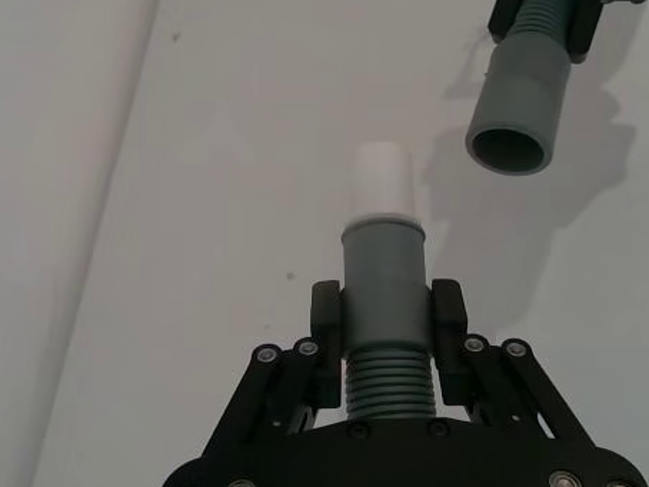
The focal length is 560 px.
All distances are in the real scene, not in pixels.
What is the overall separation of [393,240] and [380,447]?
0.213ft

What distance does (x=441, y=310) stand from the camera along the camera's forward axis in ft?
0.454

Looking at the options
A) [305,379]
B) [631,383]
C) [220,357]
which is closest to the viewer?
[305,379]

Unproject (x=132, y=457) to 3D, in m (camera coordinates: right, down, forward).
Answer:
(-0.093, 0.104, 0.280)

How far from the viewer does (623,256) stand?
0.194 meters

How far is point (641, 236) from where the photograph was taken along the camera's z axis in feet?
0.638

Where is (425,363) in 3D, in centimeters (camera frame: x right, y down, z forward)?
(2.4, 2.9, 13.3)

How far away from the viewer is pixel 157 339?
11.95 inches

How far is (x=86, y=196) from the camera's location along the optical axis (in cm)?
40.1

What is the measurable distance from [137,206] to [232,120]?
80 mm

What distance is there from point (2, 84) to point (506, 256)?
31.9 centimetres

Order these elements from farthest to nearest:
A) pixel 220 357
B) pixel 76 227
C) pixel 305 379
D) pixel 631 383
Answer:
pixel 76 227 > pixel 220 357 > pixel 631 383 > pixel 305 379

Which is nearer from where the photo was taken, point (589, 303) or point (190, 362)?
point (589, 303)

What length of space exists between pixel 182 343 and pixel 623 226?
0.214 meters

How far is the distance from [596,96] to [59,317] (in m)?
0.348

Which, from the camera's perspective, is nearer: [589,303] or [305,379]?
[305,379]

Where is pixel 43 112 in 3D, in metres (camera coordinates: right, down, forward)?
(-0.182, -0.085, 0.375)

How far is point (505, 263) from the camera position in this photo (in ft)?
0.700

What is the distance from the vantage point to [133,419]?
0.950 feet

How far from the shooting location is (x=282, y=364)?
0.426 ft

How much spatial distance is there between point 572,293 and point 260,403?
0.420ft

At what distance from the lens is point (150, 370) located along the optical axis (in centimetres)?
29.6

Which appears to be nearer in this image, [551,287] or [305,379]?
[305,379]
